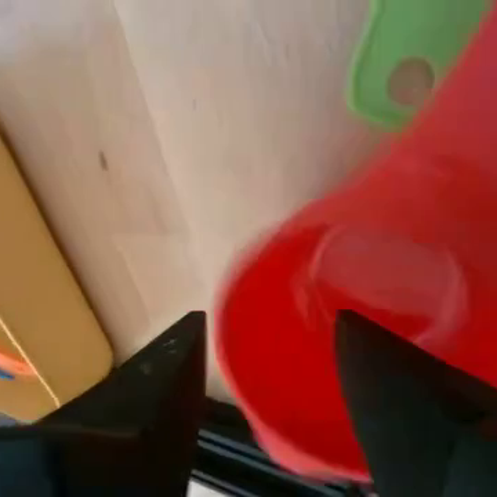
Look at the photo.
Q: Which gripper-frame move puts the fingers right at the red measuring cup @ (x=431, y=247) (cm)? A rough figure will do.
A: right 4 / up 2 / forward 1
